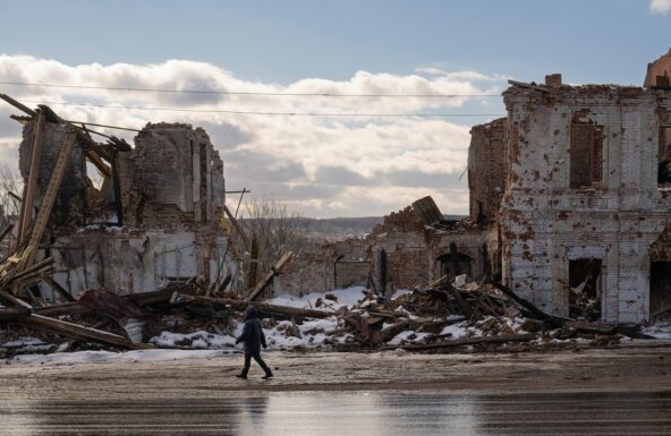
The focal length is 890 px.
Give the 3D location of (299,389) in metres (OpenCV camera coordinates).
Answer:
(-0.66, 3.15, 16.28)

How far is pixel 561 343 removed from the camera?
23042 mm

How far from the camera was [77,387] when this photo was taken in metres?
16.9

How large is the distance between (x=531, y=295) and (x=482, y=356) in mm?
6559

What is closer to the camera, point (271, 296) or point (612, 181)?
point (612, 181)

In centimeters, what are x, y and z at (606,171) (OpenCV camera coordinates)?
(850, -146, 2759)

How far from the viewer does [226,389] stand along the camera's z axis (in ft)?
54.1

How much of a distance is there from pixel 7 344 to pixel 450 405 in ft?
43.8

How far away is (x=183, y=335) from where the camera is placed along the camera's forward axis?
23918 millimetres

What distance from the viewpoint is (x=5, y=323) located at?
23087 millimetres

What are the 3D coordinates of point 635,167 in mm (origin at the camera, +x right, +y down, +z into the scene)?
(9384, -1598, 27568)

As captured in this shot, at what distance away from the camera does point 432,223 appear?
3515 centimetres

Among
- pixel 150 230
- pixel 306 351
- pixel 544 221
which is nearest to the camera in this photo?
pixel 306 351

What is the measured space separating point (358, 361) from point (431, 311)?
18.8 ft

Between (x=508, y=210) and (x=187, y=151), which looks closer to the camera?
(x=508, y=210)

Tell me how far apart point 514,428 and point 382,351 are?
1141cm

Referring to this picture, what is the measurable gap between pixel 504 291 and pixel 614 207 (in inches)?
183

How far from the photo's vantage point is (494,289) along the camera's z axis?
88.4 feet

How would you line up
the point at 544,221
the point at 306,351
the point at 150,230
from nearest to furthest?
the point at 306,351
the point at 544,221
the point at 150,230

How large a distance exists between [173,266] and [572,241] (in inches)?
566

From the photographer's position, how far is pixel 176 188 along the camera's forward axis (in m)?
32.7

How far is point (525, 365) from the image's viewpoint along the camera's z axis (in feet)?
63.4

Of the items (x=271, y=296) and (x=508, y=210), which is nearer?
(x=508, y=210)
